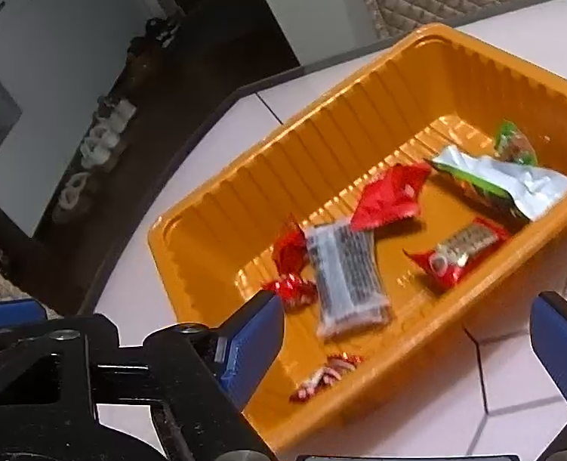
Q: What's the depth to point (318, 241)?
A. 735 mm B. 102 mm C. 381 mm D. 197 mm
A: C
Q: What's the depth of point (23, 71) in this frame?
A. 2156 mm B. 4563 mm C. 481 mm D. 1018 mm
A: A
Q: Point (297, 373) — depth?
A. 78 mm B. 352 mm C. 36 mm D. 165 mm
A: B
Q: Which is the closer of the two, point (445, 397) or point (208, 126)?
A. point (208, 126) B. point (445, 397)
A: B
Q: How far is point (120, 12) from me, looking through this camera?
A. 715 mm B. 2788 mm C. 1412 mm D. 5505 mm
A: B
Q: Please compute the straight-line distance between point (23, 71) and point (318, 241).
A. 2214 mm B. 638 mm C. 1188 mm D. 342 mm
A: A
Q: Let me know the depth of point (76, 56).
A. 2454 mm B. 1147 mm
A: A
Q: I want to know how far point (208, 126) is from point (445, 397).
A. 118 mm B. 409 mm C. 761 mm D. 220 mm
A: B
